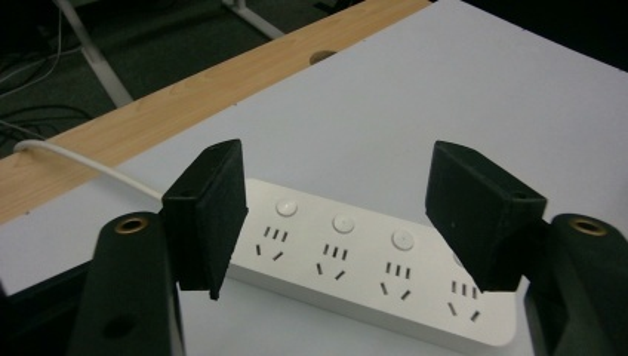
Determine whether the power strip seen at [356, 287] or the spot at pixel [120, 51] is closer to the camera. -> The power strip seen at [356, 287]
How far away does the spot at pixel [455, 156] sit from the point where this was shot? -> About 9.5 centimetres
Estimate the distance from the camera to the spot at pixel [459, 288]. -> About 20.2 centimetres
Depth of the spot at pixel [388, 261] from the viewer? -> About 21.1 centimetres
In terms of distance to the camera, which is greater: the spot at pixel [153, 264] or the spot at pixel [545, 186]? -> The spot at pixel [545, 186]
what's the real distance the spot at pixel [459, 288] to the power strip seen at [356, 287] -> About 6.6 centimetres
